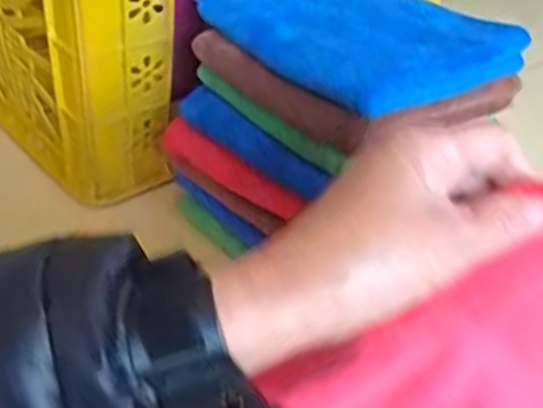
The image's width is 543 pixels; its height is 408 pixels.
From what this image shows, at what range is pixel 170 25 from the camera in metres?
0.59

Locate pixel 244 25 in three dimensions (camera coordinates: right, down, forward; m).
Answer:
(-0.018, -0.119, 0.493)

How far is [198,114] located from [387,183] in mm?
291

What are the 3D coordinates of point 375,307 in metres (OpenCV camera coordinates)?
(0.038, 0.038, 0.266)

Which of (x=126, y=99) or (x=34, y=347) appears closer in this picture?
(x=34, y=347)

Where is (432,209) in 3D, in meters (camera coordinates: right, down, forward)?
(0.058, 0.002, 0.266)

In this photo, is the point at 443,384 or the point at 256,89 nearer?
the point at 443,384

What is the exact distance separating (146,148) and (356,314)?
40.3cm

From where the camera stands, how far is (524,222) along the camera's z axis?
0.916ft

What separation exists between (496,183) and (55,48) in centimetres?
39.9

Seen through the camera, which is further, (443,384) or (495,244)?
(443,384)

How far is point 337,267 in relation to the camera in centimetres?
26.1

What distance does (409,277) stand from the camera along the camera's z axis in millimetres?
264

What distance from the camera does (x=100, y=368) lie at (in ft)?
0.80

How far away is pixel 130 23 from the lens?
556mm

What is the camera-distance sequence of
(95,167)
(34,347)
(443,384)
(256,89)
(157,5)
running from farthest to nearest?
(95,167) > (157,5) > (256,89) > (443,384) > (34,347)

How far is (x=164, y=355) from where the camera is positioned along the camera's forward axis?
262 mm

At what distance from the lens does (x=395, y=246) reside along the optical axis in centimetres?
26.3

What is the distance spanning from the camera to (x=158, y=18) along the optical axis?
0.57 m

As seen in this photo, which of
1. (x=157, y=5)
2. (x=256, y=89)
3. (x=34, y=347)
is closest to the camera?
(x=34, y=347)

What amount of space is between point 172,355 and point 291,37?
280 millimetres

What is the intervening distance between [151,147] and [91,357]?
0.41 metres
